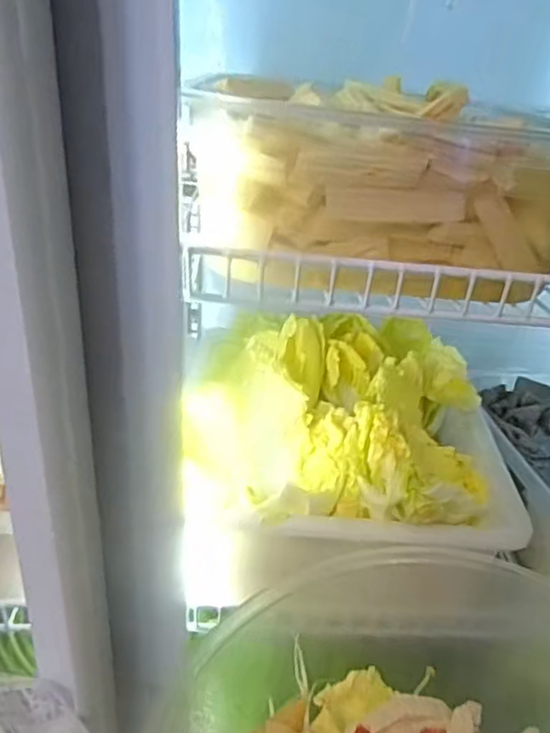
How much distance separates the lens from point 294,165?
379 millimetres

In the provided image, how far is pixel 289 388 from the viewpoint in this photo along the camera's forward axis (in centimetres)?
54.4

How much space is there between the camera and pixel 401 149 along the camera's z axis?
373 millimetres

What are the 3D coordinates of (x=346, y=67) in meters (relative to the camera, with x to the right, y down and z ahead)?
(0.085, -0.325, 0.802)

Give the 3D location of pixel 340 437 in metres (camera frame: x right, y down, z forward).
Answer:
(0.055, 0.061, 0.539)

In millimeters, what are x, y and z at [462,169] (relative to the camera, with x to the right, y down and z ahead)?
(103, -103, 375)

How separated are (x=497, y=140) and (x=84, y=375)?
0.249 meters

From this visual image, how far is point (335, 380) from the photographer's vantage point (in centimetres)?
61.5

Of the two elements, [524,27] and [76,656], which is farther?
[524,27]

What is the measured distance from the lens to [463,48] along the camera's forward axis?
0.789m

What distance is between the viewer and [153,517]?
40.2 cm

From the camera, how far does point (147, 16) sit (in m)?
0.310

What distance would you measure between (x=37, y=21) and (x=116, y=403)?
17.7 cm

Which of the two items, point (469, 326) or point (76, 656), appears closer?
point (76, 656)

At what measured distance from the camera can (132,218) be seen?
1.120ft

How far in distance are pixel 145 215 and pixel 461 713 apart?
0.352 meters

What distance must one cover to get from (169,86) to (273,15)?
19.82 inches

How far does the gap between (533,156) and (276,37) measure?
0.482 meters

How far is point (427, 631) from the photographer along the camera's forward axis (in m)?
0.516
